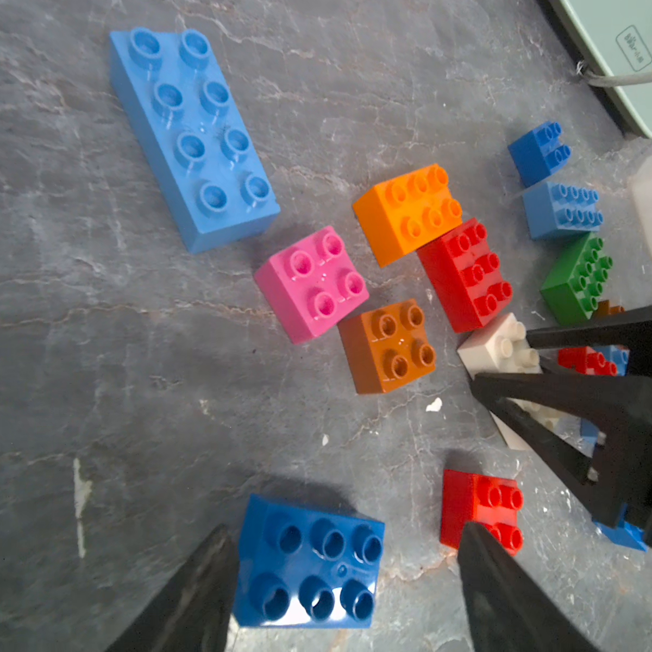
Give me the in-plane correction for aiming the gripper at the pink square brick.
left 0.013 m and up 0.041 m
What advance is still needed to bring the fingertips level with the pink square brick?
approximately 0.066 m
